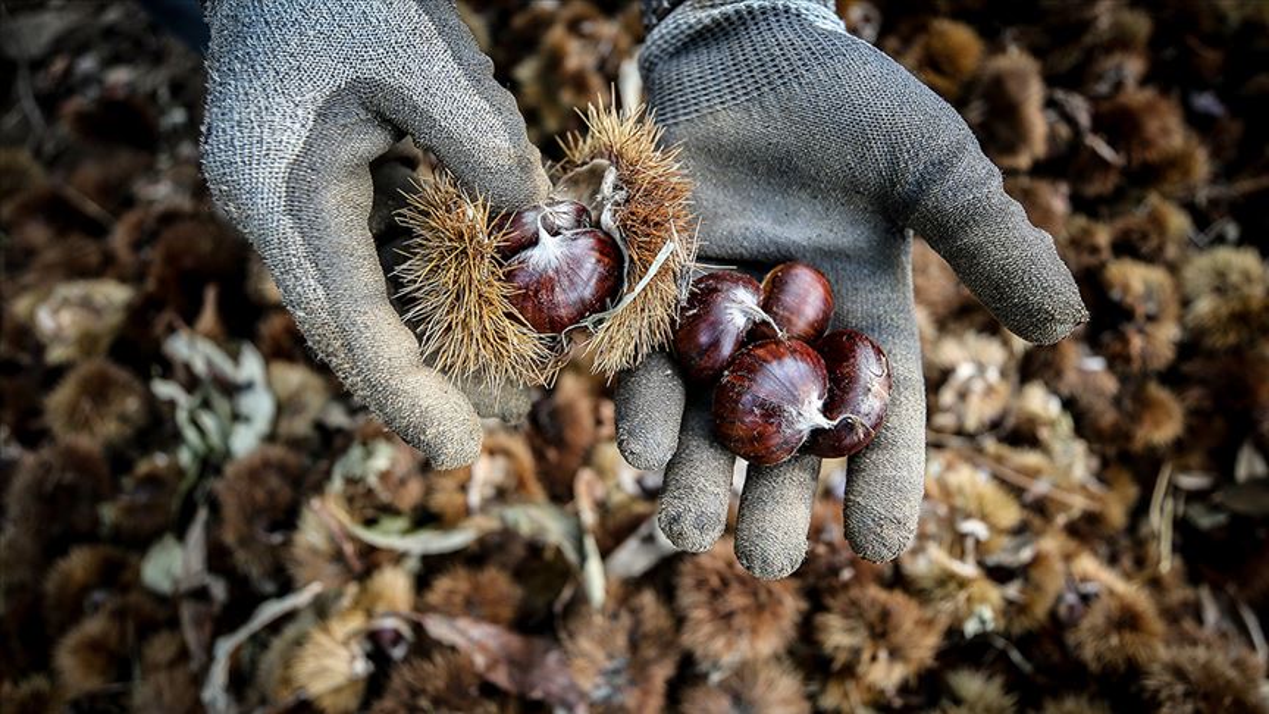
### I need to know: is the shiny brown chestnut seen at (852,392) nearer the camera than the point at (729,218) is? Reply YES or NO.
YES

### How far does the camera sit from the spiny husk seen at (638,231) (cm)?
approximately 26.8 cm

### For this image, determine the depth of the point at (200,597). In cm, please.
approximately 34.3 cm

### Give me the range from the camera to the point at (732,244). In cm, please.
approximately 30.7 cm

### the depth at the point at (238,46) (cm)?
approximately 24.9 cm

